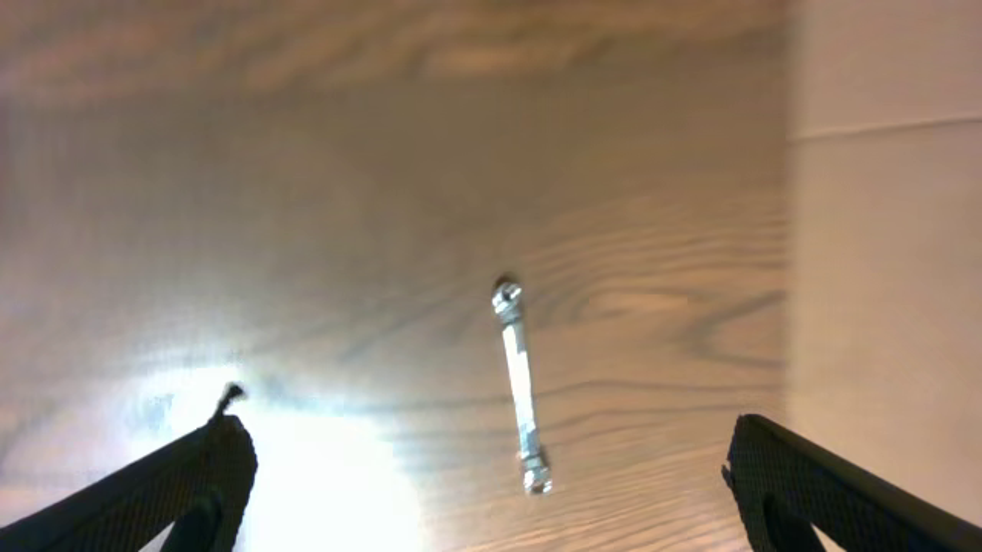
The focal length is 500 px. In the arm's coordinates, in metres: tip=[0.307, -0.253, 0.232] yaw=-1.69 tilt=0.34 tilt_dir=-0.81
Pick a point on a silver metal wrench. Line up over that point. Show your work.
Silver metal wrench: pixel (507, 299)
Spot straight below the gripper: (407, 265)
Offset right in the picture ≈ 0.068 m
Offset up in the picture ≈ -0.025 m
Picture right, in the arm's axes = (cos(yaw), sin(yaw)) = (cos(-1.69), sin(-1.69)) = (-0.119, -0.993)
Picture up, in the arm's axes = (-sin(yaw), cos(yaw)) = (0.993, -0.119)
Move = offset right × picture right + offset up × picture up = 0.068 × (-0.119, -0.993) + (-0.025) × (0.993, -0.119) = (-0.033, -0.065) m
Goal = tip + move = (0.307, -0.253) + (-0.033, -0.065) = (0.274, -0.318) m
Distance to move = √((-0.033)² + (-0.065)²) = 0.073 m
Lined up already (within 0.02 m)? 0.073 ≥ 0.02, so no
